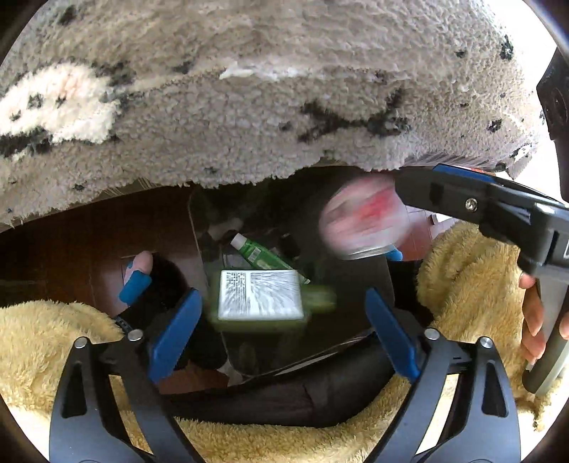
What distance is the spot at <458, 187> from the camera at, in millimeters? about 64 mm
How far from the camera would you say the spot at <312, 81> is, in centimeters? about 9.1 cm
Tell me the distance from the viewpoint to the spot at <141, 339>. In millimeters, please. about 63 mm
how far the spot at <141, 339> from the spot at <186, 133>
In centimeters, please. about 10.2 cm
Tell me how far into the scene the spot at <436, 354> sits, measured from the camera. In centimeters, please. about 5.4 cm
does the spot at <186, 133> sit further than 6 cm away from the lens yes
